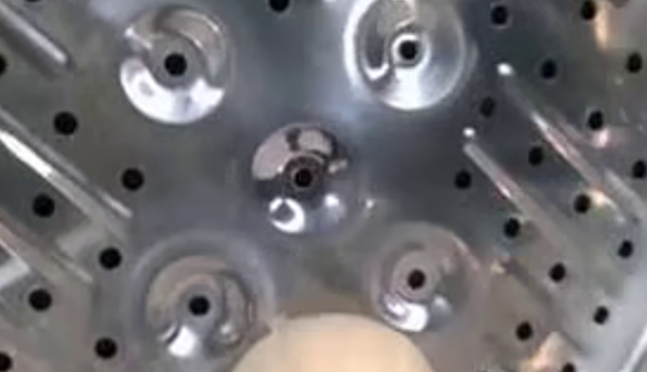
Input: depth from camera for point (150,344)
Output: 24.2 cm
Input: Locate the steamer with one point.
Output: (17,124)
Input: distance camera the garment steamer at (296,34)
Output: not in frame
